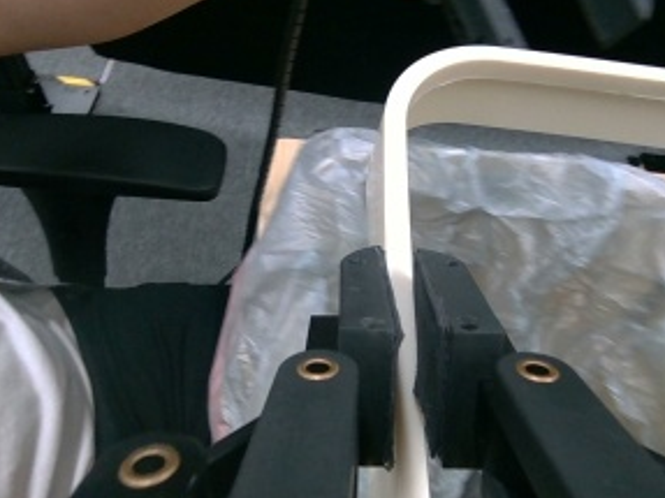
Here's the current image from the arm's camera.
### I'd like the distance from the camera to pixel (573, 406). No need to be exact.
6cm

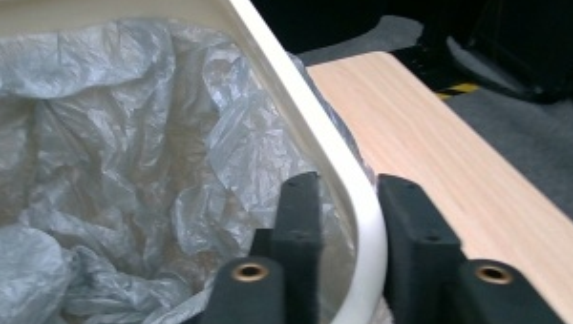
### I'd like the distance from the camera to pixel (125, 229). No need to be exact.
20cm

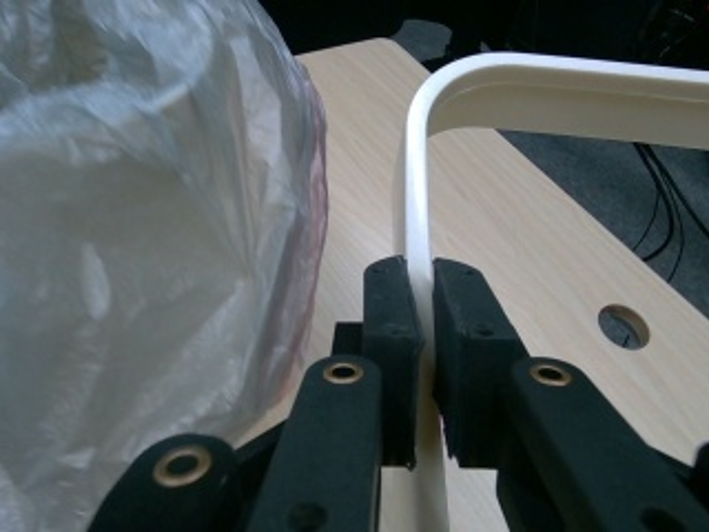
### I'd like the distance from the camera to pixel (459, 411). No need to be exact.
8cm

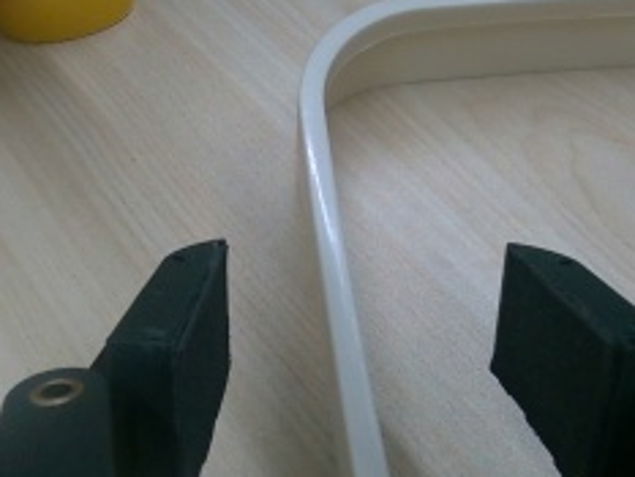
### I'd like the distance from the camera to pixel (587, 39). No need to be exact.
18cm

